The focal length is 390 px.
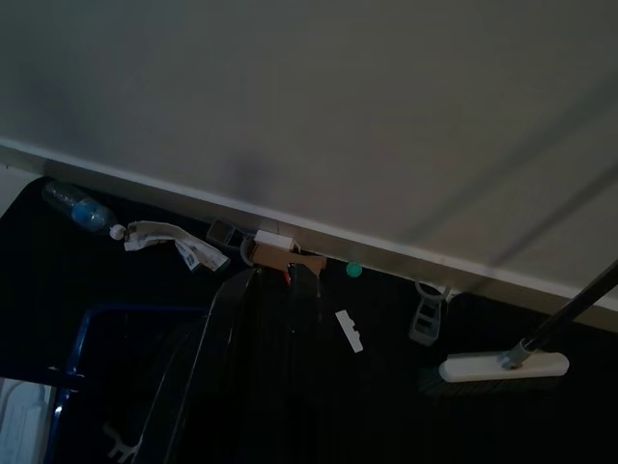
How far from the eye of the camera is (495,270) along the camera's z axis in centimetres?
63.5

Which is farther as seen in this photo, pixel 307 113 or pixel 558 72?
pixel 307 113

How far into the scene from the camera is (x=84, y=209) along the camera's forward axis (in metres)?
0.709

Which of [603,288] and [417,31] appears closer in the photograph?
[417,31]

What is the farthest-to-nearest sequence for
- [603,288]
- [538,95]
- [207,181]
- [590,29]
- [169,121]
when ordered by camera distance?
[207,181], [169,121], [603,288], [538,95], [590,29]

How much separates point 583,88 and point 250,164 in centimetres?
40.8

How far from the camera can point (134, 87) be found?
0.510 meters

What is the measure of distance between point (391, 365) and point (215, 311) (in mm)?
613

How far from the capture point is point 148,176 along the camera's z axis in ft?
2.278

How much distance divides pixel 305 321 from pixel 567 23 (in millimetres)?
372

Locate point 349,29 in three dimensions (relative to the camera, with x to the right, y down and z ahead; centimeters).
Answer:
(3.6, -18.8, 37.0)

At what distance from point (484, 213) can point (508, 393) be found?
31.2cm

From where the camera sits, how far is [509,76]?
369 mm

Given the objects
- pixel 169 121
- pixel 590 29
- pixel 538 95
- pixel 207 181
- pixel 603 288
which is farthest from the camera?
pixel 207 181

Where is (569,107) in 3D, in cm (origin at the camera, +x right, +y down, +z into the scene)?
(25.1, -11.7, 37.8)

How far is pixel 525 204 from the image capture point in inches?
19.57

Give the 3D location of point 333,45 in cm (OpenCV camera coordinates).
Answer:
(2.3, -18.1, 38.8)

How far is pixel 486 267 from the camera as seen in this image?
63.5 cm

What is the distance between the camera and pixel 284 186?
1.990 ft

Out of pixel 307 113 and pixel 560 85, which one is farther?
pixel 307 113

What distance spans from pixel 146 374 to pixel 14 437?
0.676 ft

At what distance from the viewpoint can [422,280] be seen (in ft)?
2.294

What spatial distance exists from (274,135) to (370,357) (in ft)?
1.264
